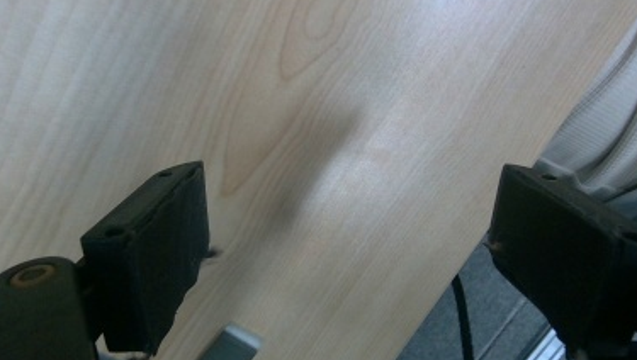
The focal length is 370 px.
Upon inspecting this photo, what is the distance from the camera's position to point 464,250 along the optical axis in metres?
0.186

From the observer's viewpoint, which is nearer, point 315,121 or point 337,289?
point 315,121

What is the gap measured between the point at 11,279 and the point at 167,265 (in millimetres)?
25

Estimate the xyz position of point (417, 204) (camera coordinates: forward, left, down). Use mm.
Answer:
(177, -47, 12)

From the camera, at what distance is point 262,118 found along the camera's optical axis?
0.516ft

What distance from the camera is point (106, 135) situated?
152 millimetres

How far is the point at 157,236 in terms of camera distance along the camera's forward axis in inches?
2.80

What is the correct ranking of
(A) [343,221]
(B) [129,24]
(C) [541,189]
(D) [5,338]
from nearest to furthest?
1. (D) [5,338]
2. (C) [541,189]
3. (B) [129,24]
4. (A) [343,221]

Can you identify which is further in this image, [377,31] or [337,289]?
[337,289]

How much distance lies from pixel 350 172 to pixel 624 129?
207mm

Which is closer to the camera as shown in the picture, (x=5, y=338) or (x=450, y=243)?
(x=5, y=338)

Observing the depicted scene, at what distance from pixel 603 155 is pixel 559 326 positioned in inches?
9.57

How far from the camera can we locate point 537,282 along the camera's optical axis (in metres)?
0.083

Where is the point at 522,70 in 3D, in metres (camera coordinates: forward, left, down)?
(0.167, -0.093, -0.050)

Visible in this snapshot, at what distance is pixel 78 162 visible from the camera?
153mm

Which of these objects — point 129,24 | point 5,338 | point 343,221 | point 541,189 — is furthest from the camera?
point 343,221

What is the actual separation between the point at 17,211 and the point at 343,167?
14.1 cm

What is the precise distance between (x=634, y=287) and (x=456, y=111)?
0.372 ft

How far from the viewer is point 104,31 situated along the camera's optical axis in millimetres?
142

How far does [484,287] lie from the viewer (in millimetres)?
824

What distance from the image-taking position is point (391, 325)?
0.191m

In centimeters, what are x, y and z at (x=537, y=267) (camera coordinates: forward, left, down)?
(8.3, -4.9, 2.0)
